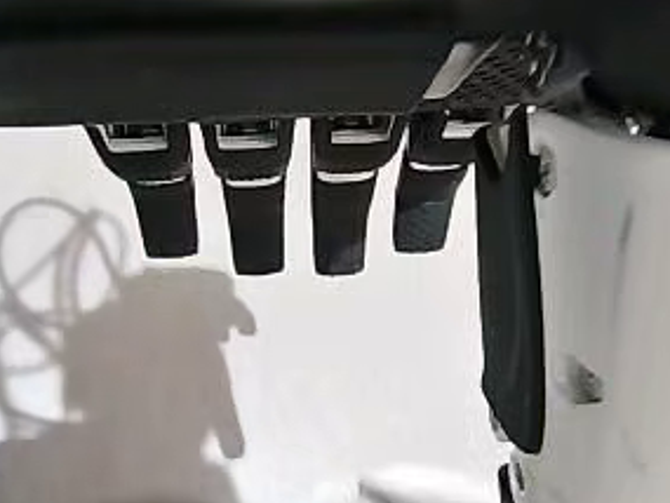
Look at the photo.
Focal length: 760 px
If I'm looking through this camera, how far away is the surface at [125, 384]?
Estimated at 23.2 inches.
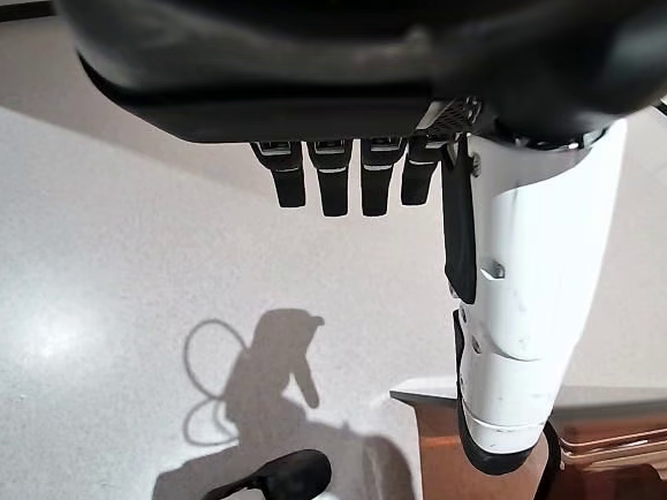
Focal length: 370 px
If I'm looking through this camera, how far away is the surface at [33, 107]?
Estimated at 30.5 inches.
